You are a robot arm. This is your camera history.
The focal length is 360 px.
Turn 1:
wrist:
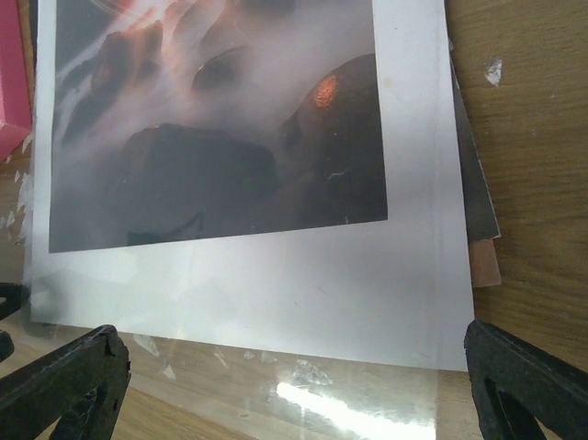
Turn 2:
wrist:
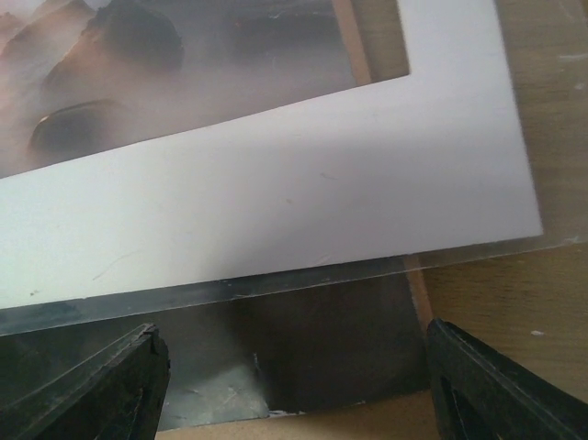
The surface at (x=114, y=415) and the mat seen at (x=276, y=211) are 0.06 m apart.
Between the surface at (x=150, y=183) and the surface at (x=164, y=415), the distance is 0.07 m.
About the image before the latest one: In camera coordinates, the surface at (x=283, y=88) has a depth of 0.16 m.
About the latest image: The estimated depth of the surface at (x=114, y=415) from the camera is 0.08 m.
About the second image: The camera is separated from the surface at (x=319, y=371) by 0.10 m.
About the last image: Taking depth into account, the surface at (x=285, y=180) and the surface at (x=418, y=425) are 0.08 m apart.
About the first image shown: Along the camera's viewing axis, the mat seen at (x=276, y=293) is 0.16 m out.
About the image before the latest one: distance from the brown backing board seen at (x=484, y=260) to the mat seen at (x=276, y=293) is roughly 0.08 m
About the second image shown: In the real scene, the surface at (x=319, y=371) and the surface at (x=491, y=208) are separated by 0.07 m, point to point.
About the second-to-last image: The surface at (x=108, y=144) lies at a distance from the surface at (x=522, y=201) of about 0.23 m.
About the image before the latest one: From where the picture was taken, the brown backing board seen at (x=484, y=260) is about 0.12 m away.
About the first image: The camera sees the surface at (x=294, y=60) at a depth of 0.16 m.
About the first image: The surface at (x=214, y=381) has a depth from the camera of 0.18 m.
